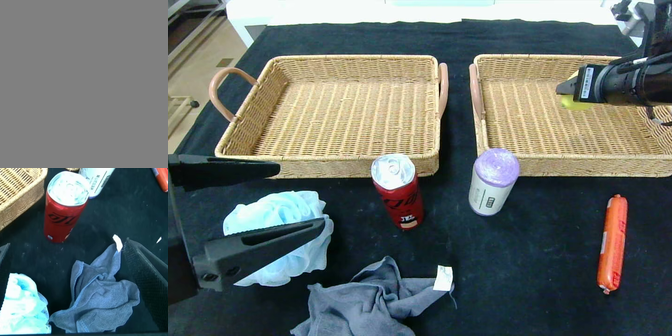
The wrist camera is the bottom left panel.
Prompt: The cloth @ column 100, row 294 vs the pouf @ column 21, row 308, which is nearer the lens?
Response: Closer: the pouf

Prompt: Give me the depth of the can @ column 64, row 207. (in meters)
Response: Approximately 0.188 meters.

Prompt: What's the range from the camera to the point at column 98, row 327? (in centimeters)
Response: Roughly 27.5 centimeters.

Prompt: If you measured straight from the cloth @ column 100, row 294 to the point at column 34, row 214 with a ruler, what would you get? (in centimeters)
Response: I get 21.2 centimeters.

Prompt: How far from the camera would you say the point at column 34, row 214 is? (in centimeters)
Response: I'd say 31.7 centimeters.

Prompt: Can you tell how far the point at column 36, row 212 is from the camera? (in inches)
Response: I'd say 12.6 inches.

